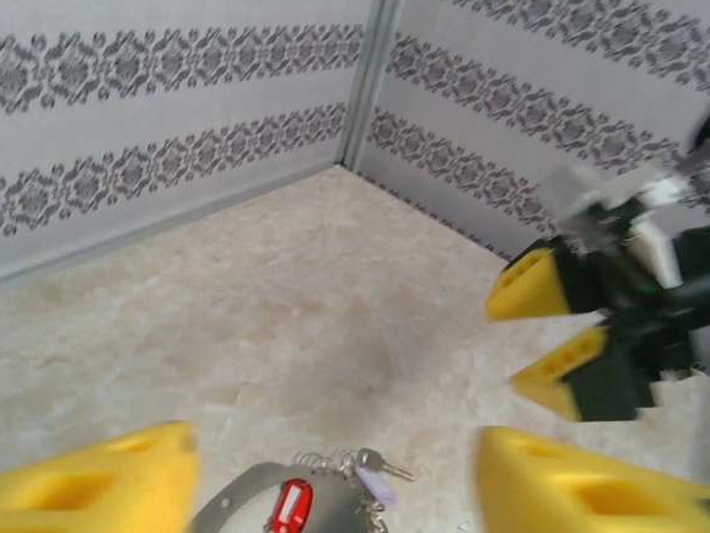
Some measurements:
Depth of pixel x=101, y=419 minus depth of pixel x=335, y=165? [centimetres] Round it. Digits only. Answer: -55
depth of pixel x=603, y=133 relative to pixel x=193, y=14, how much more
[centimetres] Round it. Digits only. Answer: 15
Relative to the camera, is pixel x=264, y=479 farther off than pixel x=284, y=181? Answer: no
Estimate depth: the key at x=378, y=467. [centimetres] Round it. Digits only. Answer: 44
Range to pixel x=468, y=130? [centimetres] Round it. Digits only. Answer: 82
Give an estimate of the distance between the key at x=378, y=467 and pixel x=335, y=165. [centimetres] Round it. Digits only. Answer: 65
